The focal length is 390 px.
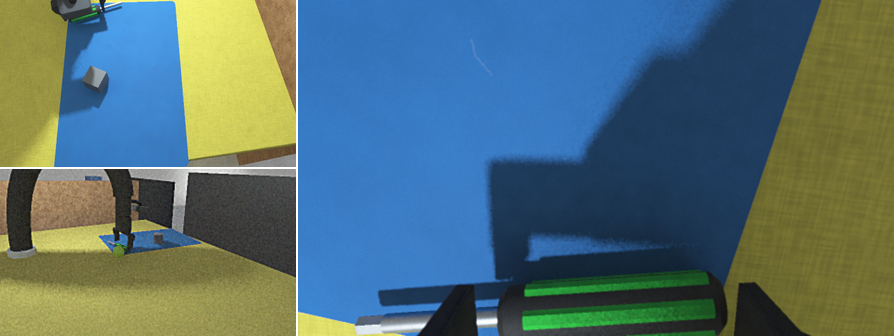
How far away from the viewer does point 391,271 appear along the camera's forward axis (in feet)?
0.490

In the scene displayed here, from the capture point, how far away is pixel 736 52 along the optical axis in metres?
0.128

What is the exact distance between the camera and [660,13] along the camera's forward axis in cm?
12.6

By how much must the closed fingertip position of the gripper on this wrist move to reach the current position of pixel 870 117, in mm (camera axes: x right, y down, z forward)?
(90, -64, 7)

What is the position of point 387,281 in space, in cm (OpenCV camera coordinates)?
(-8.1, 4.4, 15.0)

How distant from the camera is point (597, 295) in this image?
0.130 metres

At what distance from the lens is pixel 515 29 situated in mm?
128

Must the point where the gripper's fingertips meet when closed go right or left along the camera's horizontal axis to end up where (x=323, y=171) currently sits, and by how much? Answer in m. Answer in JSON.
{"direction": "left", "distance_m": 0.103}

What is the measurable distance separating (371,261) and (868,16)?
0.196 meters

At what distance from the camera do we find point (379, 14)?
0.421 ft

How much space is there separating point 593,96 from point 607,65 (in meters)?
0.011

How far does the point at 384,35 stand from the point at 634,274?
120mm

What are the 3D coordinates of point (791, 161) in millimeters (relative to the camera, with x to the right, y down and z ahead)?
(69, -2, 136)

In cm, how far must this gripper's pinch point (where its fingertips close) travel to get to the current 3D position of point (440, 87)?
9.4

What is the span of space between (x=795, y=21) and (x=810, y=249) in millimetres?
81

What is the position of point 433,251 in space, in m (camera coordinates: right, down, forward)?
(-0.062, 0.032, 0.147)

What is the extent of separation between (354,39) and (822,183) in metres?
0.170

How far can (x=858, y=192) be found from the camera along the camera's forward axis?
0.138 m

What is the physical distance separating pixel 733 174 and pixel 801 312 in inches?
2.47

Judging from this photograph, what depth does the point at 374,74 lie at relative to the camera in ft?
0.435

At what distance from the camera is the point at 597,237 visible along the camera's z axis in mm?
144
